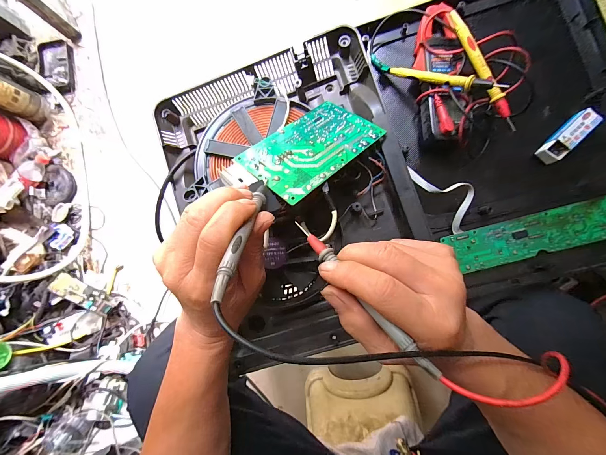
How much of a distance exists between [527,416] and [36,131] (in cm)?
134.7

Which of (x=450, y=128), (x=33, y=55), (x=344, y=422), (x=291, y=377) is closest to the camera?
(x=450, y=128)

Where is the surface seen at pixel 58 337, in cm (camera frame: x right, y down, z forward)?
(-71.1, 32.1, 79.9)

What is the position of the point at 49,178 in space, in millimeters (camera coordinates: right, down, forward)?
(-830, -161, 898)

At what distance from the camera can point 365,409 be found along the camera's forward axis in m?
0.616

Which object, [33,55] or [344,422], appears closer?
[344,422]

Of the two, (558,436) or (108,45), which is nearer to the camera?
(558,436)

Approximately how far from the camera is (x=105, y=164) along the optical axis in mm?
924

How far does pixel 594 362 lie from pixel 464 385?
73.3cm

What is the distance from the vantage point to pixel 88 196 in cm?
90.7

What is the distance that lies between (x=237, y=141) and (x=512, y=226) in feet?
1.136

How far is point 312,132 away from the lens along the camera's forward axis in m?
0.306

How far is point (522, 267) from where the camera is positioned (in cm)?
32.6

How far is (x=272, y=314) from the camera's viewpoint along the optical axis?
351mm

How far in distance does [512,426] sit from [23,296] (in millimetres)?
1121

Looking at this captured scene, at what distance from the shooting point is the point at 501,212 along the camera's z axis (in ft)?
1.064

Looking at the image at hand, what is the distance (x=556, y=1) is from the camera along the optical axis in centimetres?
33.8

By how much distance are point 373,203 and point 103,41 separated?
1.173 meters

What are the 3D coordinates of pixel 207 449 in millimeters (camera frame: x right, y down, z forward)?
(-92, 215, 266)

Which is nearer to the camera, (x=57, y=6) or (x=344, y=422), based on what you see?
(x=344, y=422)

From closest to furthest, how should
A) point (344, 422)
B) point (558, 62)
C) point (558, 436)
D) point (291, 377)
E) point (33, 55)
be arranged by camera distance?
point (558, 436) → point (558, 62) → point (344, 422) → point (291, 377) → point (33, 55)

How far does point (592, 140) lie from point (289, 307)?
0.413 metres

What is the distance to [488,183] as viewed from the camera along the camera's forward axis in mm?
331
